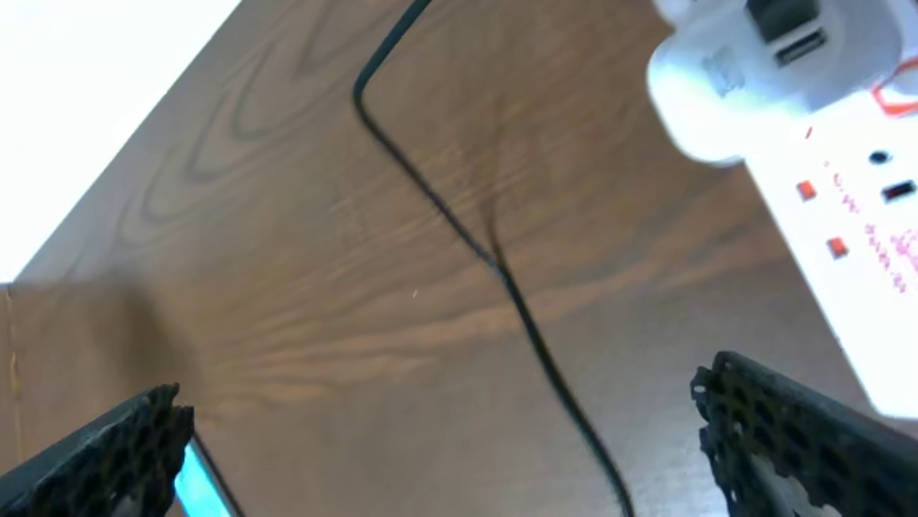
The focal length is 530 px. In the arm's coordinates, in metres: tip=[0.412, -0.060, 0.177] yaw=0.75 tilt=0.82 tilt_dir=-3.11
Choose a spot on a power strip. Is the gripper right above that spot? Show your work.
Power strip: at (828, 119)
Going straight down, the gripper lands at: (681, 325)
Gap right in the image ≈ 0.058 m
Gap up in the image ≈ 0.078 m
Image right, in the arm's axes = (cos(yaw), sin(yaw)) = (cos(0.75), sin(0.75)) = (0.732, 0.682)
Image up, in the arm's axes = (-sin(yaw), cos(yaw)) = (-0.682, 0.732)
Move = gap right × image right + gap up × image up = 0.058 × (0.732, 0.682) + 0.078 × (-0.682, 0.732) = (-0.011, 0.097) m
Goal = tip + move = (0.412, -0.060) + (-0.011, 0.097) = (0.401, 0.037) m
Distance to move = √((-0.011)² + 0.097²) = 0.098 m
Lined up (within 0.02 m)? 0.098 ≥ 0.02, so no
